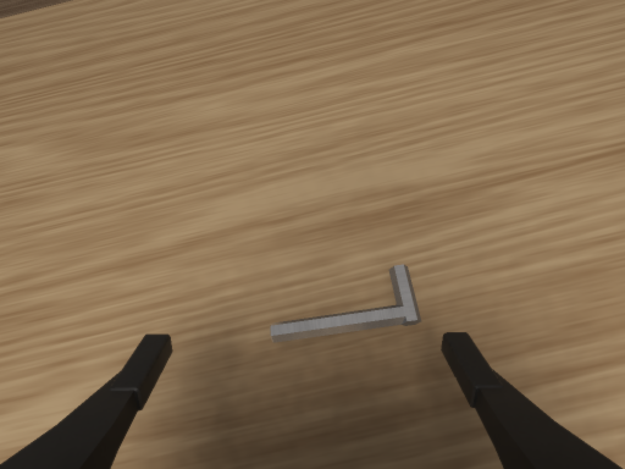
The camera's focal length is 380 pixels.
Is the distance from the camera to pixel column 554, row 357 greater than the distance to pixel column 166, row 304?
nope
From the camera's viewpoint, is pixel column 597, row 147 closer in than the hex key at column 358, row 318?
nope
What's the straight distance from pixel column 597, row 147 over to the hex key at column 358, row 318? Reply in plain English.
A straight line from pixel column 597, row 147 to the hex key at column 358, row 318 would be 5.7 inches long.
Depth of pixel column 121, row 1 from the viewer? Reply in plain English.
The depth of pixel column 121, row 1 is 11.8 inches.
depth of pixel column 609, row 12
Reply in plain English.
The depth of pixel column 609, row 12 is 8.8 inches.
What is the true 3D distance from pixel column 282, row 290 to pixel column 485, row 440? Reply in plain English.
Going straight from pixel column 282, row 290 to pixel column 485, row 440 covers 3.7 inches.
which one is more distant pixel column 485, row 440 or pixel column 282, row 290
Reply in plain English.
Between pixel column 485, row 440 and pixel column 282, row 290, the object deeper in the scene is pixel column 282, row 290.
